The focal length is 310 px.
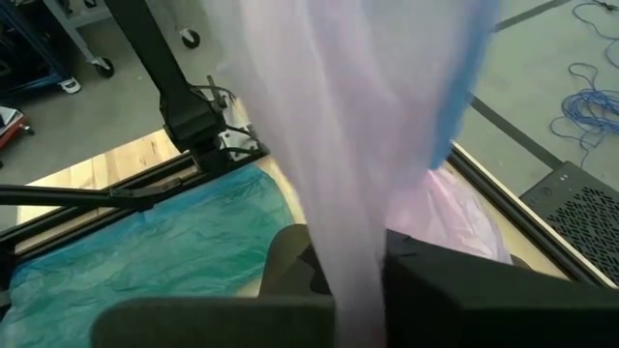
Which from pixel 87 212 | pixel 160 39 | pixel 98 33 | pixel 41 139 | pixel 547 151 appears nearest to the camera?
pixel 160 39

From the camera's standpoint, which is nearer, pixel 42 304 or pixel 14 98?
pixel 42 304

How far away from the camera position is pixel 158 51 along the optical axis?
15.40 inches

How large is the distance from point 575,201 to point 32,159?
234.7cm

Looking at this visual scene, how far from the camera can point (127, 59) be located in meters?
2.160

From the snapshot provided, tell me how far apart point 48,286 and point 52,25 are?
2.369 m

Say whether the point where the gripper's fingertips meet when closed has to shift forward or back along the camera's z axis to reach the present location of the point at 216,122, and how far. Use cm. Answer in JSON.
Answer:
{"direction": "forward", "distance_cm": 36.1}

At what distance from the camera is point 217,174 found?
55.2cm

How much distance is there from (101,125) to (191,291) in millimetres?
1783

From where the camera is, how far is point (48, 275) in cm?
48.3

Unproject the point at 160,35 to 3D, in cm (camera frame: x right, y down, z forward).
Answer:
(-18.6, -17.3, 38.3)

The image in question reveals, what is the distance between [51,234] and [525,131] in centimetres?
185.3

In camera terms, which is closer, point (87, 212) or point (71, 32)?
point (87, 212)

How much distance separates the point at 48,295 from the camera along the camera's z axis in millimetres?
457

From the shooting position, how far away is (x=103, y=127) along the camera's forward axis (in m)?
1.791

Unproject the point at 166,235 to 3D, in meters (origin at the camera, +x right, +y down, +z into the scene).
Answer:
(-0.233, 0.097, 0.504)

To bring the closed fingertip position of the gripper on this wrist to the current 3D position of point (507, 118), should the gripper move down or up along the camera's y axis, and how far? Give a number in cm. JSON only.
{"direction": "up", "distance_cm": 31.4}

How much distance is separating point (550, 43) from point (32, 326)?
2601 millimetres

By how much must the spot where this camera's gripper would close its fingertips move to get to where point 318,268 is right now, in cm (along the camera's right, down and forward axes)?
(-0.9, 0.2, -3.9)

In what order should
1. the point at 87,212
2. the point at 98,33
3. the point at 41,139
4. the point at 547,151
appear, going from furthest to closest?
the point at 98,33 → the point at 41,139 → the point at 547,151 → the point at 87,212

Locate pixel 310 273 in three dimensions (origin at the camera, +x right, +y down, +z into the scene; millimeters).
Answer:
(0, 21, 68)

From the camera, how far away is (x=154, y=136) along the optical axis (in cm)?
64.9

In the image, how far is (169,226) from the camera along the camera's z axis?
1.680 feet

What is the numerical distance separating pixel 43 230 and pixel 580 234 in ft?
3.382

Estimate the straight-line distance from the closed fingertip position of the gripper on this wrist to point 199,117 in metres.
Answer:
0.399

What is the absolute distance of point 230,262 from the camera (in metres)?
0.463

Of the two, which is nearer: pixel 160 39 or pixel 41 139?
pixel 160 39
